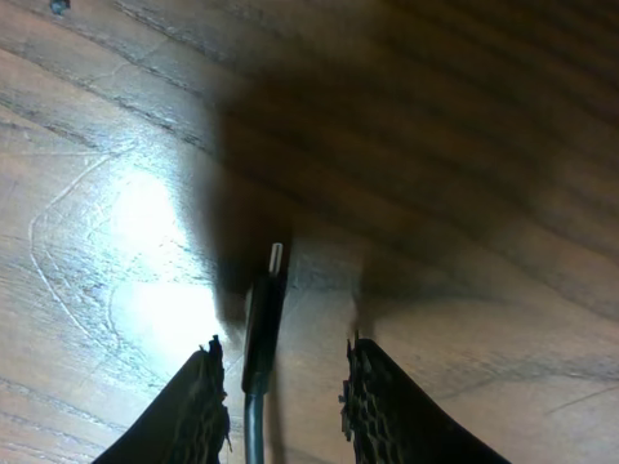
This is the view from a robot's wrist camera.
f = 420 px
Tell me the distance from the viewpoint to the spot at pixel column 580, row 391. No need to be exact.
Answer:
126 mm
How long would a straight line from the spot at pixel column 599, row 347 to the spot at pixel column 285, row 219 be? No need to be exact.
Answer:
93 mm
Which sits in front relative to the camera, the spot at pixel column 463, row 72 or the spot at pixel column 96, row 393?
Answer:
The spot at pixel column 463, row 72
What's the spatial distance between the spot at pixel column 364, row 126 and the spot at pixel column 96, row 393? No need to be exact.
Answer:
103 mm
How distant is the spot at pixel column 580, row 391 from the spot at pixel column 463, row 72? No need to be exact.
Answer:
99 mm
